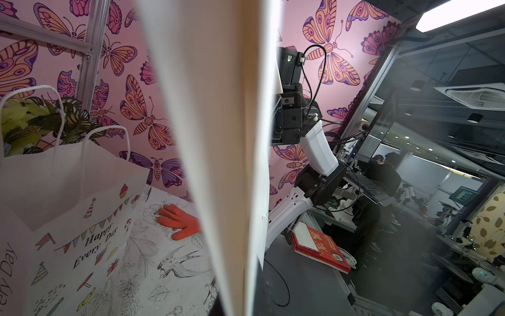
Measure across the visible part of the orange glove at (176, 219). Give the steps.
True size ≈ 14.5 cm
Endpoints: (164, 205), (190, 235)
Apparent size = √((190 - 164)² + (235 - 205)²) = 40 px
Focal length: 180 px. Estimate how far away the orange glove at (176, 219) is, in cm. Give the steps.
Distance from the camera = focal length · true size / apparent size = 180 · 14.5 / 40 = 65.2 cm
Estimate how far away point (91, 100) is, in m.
0.699
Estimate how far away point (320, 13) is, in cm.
60.8
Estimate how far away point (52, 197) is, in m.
0.330
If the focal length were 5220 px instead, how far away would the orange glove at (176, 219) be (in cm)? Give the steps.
Distance from the camera = focal length · true size / apparent size = 5220 · 14.5 / 40 = 1892.2 cm
